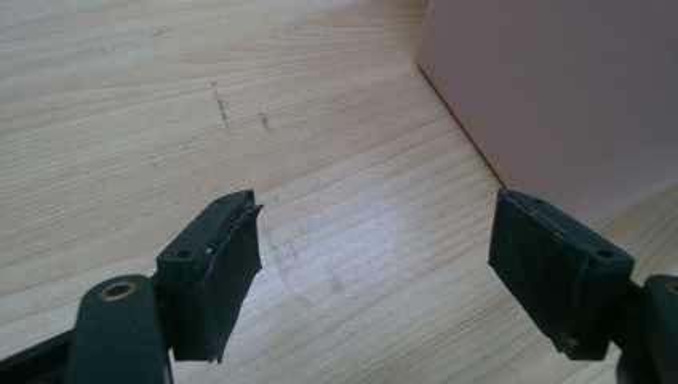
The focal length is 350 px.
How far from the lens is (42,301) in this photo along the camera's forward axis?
0.494 ft

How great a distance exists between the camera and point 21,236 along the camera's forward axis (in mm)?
162

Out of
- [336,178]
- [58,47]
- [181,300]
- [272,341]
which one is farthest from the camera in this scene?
[58,47]

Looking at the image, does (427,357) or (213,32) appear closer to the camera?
(427,357)

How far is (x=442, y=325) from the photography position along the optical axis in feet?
0.52

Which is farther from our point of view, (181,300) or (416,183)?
(416,183)

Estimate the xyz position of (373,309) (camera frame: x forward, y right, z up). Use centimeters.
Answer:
(16.0, 1.6, -5.4)

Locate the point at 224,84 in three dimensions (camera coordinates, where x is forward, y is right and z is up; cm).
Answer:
(21.0, -6.9, 6.6)

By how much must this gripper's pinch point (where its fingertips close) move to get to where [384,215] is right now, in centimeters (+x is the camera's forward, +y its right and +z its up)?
(6.7, 1.4, -0.4)

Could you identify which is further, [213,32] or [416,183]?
[213,32]

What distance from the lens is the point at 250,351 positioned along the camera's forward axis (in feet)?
0.49

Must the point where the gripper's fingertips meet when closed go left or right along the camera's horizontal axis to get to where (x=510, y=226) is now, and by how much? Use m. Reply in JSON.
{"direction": "right", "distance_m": 0.036}

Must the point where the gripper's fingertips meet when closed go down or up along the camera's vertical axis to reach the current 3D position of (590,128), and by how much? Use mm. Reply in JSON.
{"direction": "up", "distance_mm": 33}

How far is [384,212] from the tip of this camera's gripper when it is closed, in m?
0.07

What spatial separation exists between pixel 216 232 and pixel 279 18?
0.678ft

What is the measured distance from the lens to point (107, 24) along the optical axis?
223mm

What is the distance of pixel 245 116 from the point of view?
0.20 meters

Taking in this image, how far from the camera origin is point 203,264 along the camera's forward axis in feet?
0.23

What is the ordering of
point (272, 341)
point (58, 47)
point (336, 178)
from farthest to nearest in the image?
1. point (58, 47)
2. point (336, 178)
3. point (272, 341)

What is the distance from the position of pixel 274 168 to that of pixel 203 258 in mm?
121

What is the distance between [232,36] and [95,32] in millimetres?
86

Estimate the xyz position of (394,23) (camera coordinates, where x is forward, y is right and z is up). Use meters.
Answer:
(0.245, 0.039, 0.120)

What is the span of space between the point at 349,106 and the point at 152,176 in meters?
0.12

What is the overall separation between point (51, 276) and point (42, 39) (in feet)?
0.51

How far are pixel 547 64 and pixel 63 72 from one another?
0.26 metres

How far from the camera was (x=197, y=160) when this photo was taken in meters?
0.19

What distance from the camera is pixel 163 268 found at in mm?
66
